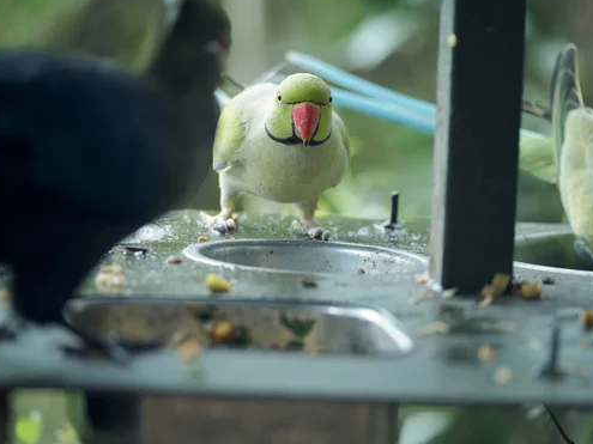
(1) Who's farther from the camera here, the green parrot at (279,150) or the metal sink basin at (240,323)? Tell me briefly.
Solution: Probably the green parrot.
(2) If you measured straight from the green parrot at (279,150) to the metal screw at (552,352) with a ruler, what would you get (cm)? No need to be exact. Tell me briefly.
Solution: I get 34 cm.
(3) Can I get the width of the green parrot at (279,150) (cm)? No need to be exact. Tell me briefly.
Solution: It measures about 9 cm.
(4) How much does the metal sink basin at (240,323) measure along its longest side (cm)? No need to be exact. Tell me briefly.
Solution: Around 16 cm long.
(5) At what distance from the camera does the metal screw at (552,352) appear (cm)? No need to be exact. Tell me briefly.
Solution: Looks like 62 cm.
